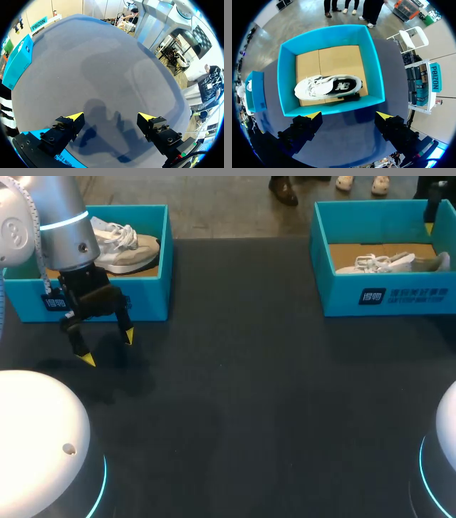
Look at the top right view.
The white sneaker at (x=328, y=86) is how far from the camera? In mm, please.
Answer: Approximately 220 mm.
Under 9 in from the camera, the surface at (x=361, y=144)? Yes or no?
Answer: no
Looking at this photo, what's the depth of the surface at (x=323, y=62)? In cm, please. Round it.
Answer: It's 33 cm away.
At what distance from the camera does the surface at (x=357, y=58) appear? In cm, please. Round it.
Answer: Its depth is about 35 cm.
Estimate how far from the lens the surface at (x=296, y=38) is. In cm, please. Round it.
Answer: 19 cm.
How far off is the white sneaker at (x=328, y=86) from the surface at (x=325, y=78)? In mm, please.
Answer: 33 mm
